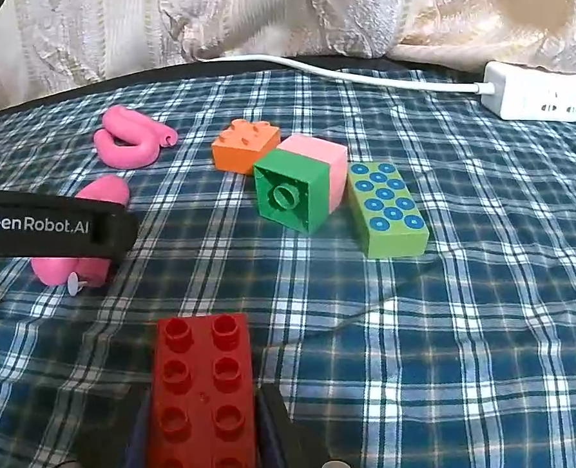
> Calculate the distance from pixel [395, 459] to pixel [88, 462].
[1] 93 mm [2] 49 mm
[1]
> Find how much deeper pixel [367, 175] is than pixel [395, 459] in this image.
[1] 94 mm [2] 159 mm
[1]
> Does the camera see pixel [337, 197] at a greater distance than pixel [71, 76]?
[1] Yes [2] No
[2]
> Compute the depth of pixel [162, 117] in camera coordinates.
[1] 590 mm [2] 303 mm
[2]
> Between pixel [88, 462] and pixel [233, 295], which is at greater depth?
[1] pixel [88, 462] [2] pixel [233, 295]
[2]
